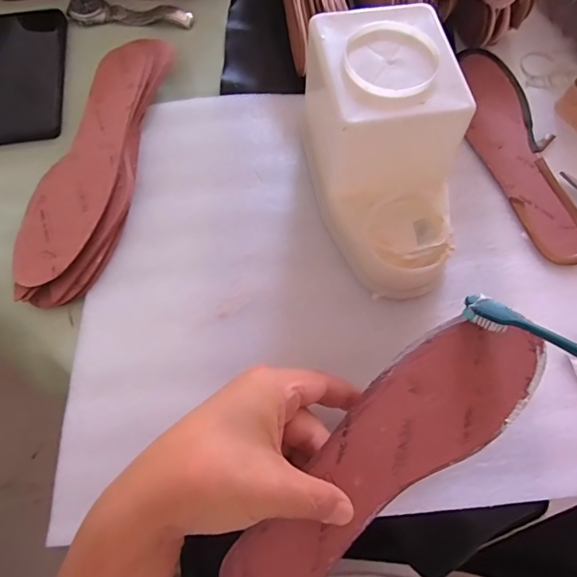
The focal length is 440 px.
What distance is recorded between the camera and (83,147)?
1.342 ft

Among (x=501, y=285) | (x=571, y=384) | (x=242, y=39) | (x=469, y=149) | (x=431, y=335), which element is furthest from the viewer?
(x=242, y=39)

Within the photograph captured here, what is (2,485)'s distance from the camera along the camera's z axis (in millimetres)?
561

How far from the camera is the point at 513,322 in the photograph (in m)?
0.27

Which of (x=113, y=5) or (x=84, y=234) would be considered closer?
(x=84, y=234)

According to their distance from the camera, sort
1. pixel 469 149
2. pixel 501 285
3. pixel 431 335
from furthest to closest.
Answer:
pixel 469 149, pixel 501 285, pixel 431 335

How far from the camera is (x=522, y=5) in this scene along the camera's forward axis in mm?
422

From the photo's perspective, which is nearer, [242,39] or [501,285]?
[501,285]

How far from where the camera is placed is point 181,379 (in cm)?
32.6

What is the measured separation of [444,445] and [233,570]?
148mm

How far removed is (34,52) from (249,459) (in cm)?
60.6

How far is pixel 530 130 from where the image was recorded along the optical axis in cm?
40.9

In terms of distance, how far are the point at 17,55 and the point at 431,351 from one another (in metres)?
0.63

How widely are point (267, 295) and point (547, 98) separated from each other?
35.5 cm

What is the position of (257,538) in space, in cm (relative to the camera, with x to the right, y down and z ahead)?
(-1.8, 15.1, 27.6)

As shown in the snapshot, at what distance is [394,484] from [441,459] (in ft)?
0.11

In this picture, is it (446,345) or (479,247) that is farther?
(479,247)

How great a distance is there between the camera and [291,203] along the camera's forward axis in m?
0.39

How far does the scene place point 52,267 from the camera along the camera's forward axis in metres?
0.38

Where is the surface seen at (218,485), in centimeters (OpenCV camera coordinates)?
(-3.5, 10.0, 23.3)

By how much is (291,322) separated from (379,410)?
0.333ft

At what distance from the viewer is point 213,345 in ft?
1.10

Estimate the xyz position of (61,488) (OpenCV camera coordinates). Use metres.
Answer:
(-0.152, 0.134, 0.317)
